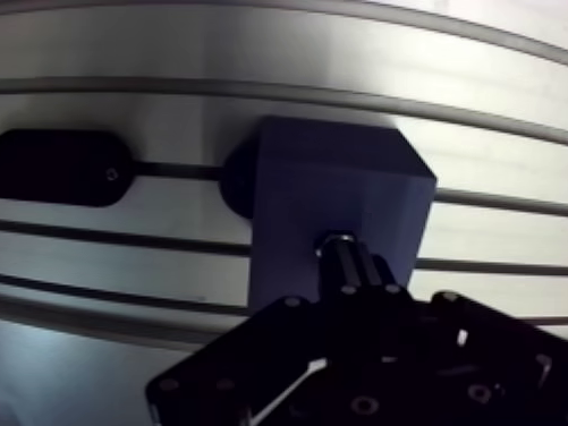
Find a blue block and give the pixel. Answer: (328, 187)
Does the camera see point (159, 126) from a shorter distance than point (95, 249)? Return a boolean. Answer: true
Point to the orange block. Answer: no orange block in this image
